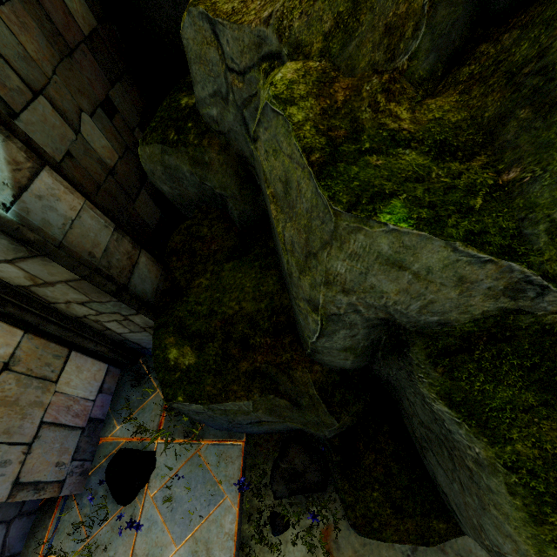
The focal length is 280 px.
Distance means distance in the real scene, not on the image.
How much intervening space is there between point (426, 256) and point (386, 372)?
140cm

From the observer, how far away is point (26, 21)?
324 cm

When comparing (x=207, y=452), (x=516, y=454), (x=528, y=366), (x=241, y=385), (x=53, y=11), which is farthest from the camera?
(x=53, y=11)

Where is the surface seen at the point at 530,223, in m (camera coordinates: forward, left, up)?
(1.26, -1.14, 0.25)

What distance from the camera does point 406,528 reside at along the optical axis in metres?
2.19

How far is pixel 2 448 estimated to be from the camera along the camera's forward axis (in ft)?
8.73

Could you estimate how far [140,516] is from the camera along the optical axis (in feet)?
10.4

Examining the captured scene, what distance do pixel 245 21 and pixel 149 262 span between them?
7.61ft

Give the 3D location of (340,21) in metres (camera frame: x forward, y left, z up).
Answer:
(1.65, -0.37, 1.52)

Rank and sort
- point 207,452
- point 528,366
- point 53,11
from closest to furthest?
point 528,366, point 207,452, point 53,11

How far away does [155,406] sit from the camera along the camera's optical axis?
12.4ft

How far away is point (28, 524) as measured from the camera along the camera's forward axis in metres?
3.25

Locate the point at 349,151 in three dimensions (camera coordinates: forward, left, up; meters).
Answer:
(1.51, -0.39, 0.69)

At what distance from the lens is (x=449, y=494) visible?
76.4 inches

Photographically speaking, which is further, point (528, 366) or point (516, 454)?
point (528, 366)

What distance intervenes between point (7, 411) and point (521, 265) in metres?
4.25

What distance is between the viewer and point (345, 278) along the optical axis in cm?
158

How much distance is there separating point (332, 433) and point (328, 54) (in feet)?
9.97

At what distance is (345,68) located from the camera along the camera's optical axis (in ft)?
5.60

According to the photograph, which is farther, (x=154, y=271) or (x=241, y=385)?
(x=154, y=271)

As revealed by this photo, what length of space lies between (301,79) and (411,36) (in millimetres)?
621

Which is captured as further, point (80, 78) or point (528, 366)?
point (80, 78)

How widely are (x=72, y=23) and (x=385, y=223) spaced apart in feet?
17.5
